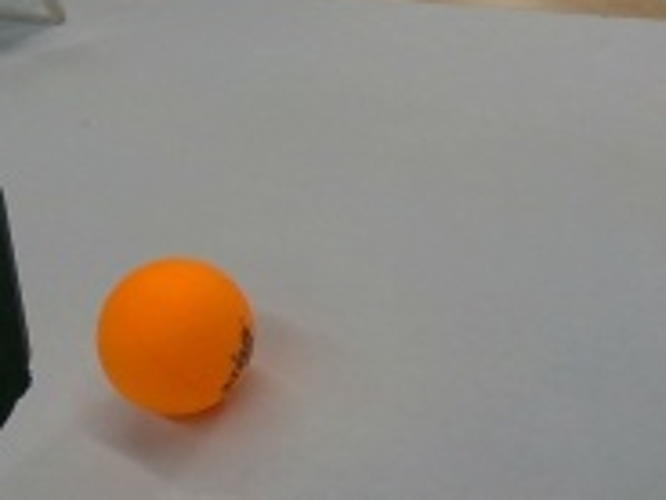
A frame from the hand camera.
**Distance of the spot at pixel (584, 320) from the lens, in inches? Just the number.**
8.6

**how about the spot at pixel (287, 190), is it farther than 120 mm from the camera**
yes

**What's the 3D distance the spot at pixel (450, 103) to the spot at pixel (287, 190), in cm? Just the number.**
9.3

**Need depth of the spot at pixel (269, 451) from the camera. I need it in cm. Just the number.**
19.6

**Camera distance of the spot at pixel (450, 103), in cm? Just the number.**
34.8

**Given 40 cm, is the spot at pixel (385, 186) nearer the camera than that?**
yes

